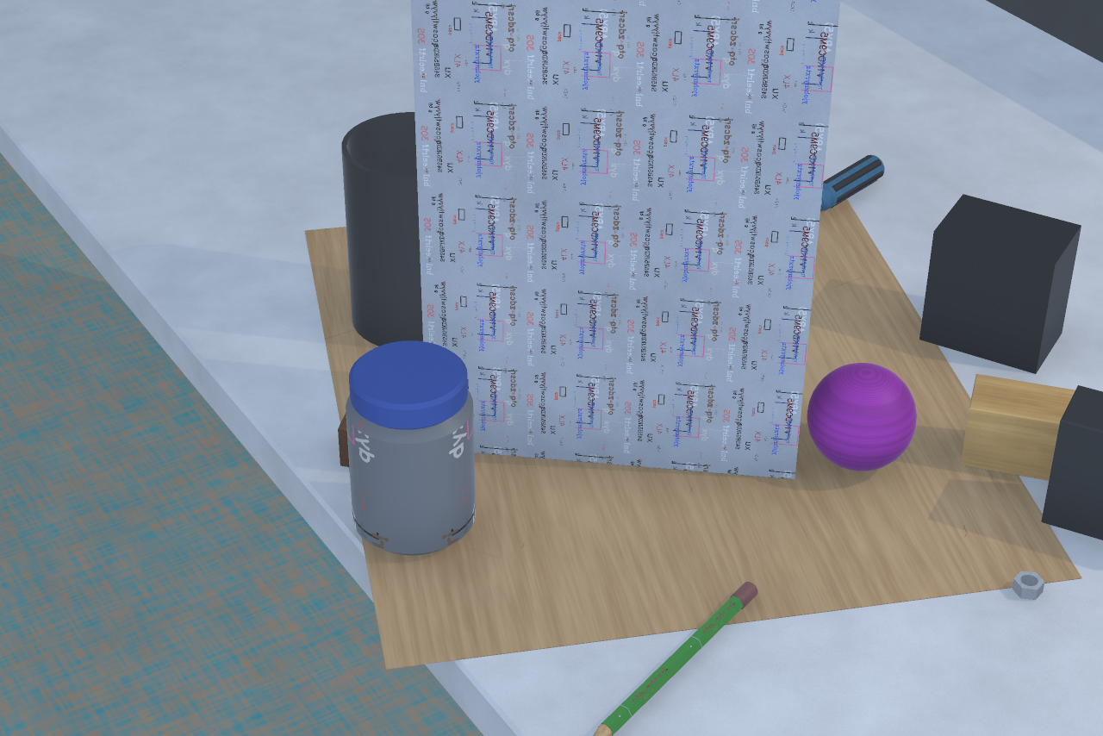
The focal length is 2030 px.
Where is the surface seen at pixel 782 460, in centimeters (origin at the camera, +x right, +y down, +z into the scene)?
(12.1, 4.8, 105.7)

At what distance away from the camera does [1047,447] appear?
1.053 metres

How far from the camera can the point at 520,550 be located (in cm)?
101.6

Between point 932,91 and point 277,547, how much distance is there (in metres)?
1.010

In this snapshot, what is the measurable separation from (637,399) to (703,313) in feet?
0.211

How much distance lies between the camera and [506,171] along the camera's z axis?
0.979m

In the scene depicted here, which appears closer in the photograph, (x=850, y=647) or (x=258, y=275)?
(x=850, y=647)

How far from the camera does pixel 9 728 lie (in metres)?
1.949

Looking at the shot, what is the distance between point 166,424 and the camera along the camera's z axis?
2350 mm

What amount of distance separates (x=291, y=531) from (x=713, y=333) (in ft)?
4.086

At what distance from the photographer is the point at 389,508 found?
990 millimetres

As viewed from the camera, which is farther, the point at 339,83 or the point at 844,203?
the point at 339,83

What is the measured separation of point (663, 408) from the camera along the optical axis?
1.048 metres

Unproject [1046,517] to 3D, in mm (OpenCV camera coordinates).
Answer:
(252, 76, 1033)

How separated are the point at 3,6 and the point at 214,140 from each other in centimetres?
28.0

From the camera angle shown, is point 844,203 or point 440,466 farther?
point 844,203

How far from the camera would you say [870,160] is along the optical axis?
131.0 centimetres
